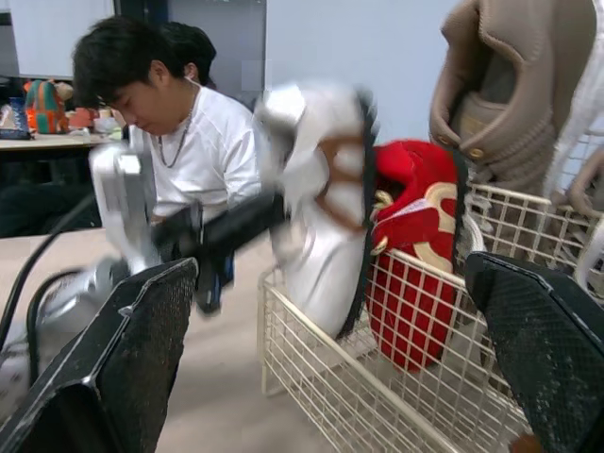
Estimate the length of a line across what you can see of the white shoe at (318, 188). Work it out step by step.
Real size ≈ 14.5 cm
Endpoints: (311, 86), (330, 335)
Apparent size = √((330 - 311)² + (335 - 86)²) = 250 px
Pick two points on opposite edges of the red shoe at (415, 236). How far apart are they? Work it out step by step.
Real size ≈ 15.2 cm
Endpoints: (407, 369), (422, 142)
Apparent size = √((422 - 407)² + (369 - 142)²) = 227 px
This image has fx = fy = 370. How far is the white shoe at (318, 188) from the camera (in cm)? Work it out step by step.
Depth = focal length × real size / apparent size = 370 × 14.5 / 250 = 21.5 cm
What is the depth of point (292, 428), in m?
0.274
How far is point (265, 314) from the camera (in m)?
0.294
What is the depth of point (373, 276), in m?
0.250
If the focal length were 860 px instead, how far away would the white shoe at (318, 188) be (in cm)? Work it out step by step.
Depth = focal length × real size / apparent size = 860 × 14.5 / 250 = 49.9 cm
